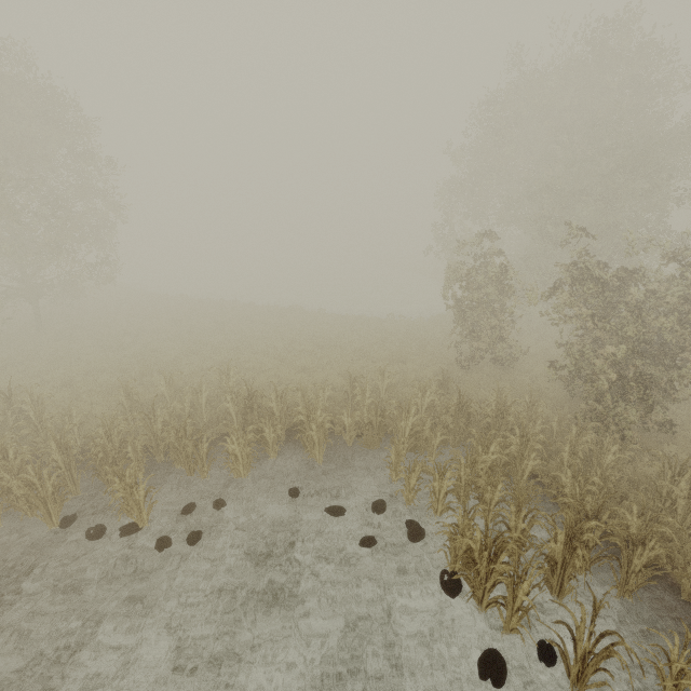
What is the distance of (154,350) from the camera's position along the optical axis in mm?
18234

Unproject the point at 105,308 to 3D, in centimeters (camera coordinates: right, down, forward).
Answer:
(-1877, -291, 2700)

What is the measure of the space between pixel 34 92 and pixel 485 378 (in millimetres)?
24129

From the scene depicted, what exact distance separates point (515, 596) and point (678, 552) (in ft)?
14.0

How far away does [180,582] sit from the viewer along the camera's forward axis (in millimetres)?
6617

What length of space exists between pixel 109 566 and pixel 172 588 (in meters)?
1.52

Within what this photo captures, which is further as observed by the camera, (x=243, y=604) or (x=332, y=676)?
(x=243, y=604)

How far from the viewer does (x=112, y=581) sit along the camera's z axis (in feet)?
21.7

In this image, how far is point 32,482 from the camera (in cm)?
716

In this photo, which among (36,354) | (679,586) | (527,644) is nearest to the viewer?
(527,644)

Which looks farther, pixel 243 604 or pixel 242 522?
pixel 242 522

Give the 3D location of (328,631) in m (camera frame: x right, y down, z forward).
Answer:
(-0.28, 4.85, 5.86)

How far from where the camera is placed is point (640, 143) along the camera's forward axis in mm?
16781

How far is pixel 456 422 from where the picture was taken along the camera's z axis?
10.1 meters

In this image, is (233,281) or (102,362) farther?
(233,281)

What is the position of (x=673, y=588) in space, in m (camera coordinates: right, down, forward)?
(6.04, 4.49, 6.37)

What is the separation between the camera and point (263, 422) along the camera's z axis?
9.95 m

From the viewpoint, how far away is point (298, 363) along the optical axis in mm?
15930

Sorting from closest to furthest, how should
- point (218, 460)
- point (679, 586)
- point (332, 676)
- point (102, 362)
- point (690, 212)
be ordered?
point (332, 676) → point (679, 586) → point (218, 460) → point (102, 362) → point (690, 212)

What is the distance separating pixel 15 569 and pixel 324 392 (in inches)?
322

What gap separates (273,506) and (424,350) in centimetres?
1094

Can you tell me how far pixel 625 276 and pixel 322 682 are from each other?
12285 mm
